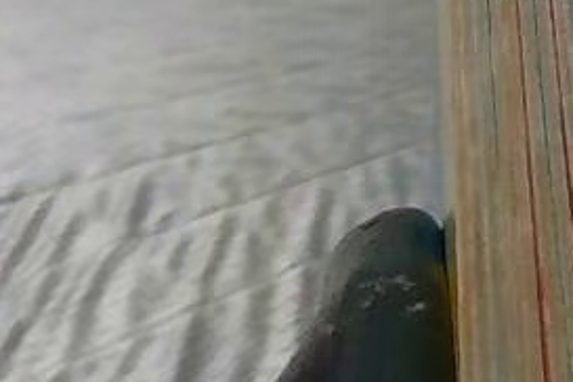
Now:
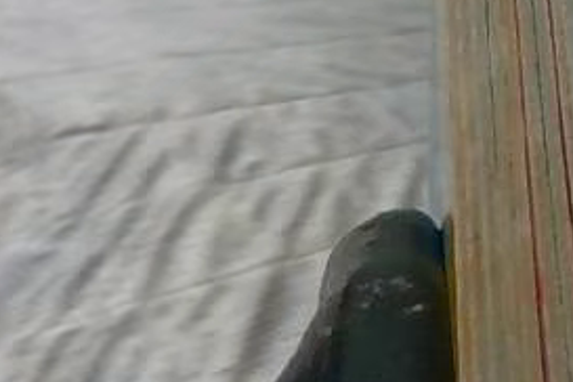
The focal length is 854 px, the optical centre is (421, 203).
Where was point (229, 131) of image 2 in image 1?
[139, 186]
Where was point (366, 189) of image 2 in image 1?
[275, 228]
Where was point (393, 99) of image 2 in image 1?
[295, 136]
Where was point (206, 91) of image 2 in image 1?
[112, 150]
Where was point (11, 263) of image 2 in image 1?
out of view
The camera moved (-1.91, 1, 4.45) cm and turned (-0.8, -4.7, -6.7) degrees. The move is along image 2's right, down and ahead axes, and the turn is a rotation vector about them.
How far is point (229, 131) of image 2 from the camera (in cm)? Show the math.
Match in image 1: (139, 186)
Lens distortion: small
With the camera's turn undone = (139, 186) rotated by (0.8, 4.7, 6.7) degrees = (219, 147)
Parallax in y = 147 - 131 = 16 px
Pixels from centre = 147 - 203 = -56 px
Depth = (focal length · move down - pixels from centre · move ahead) / parallax = (854 · 1 - (-56) · 4.45) / 16 = (854 - (-249.2)) / 16 = 1103.2 / 16 = 69.0 cm
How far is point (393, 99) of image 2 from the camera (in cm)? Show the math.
Match in image 1: (295, 136)
Lens distortion: small
With the camera's turn undone = (295, 136) rotated by (0.8, 4.7, 6.7) degrees = (375, 115)
Parallax in x = 375 - 393 = -18 px
Pixels from centre = 375 - 421 = -46 px
Depth = (focal length · move right - pixels from centre · move ahead) / parallax = (854 · (-1.91) - (-46) · 4.45) / (-18) = (-1631.14 - (-204.7)) / (-18) = -1426.44 / (-18) = 79.2 cm
